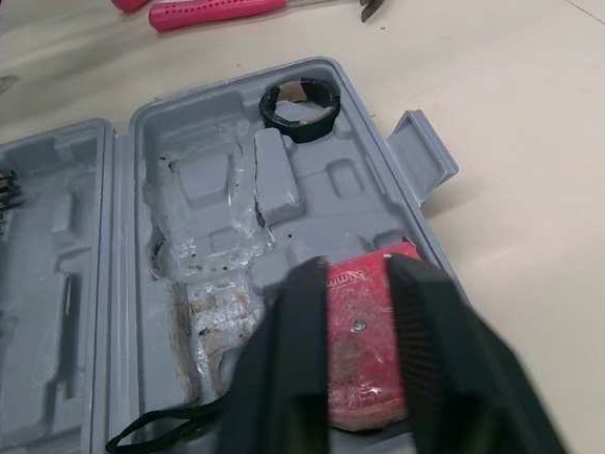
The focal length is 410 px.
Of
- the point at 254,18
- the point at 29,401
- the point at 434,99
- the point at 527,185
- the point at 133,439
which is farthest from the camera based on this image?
the point at 254,18

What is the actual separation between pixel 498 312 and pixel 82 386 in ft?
0.526

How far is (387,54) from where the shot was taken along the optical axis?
0.267 metres

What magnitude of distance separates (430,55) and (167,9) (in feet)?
0.676

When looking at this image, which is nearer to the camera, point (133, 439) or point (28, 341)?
point (133, 439)

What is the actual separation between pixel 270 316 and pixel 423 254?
99 millimetres

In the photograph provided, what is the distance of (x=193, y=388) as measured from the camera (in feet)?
0.488

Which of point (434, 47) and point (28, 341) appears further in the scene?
point (434, 47)

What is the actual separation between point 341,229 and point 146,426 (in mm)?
103

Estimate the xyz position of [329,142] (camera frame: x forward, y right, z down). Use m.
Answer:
(0.213, 0.014, -0.044)

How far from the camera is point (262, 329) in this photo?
0.076 m

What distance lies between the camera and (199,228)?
0.199 m

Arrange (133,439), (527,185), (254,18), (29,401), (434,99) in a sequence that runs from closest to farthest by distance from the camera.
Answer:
(133,439) < (29,401) < (527,185) < (434,99) < (254,18)

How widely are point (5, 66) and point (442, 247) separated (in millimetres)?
372

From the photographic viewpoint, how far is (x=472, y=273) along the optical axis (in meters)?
0.166

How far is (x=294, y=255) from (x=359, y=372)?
5.8 cm

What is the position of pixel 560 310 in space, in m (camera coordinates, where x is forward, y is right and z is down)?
(0.152, 0.097, 0.031)

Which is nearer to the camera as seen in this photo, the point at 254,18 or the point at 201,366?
the point at 201,366

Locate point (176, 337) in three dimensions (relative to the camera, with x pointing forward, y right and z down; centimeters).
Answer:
(15.8, -4.7, 4.2)

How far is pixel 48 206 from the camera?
22.6cm

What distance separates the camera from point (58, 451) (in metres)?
0.148

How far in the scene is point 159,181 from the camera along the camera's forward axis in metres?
0.221

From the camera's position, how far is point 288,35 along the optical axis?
30.2 centimetres
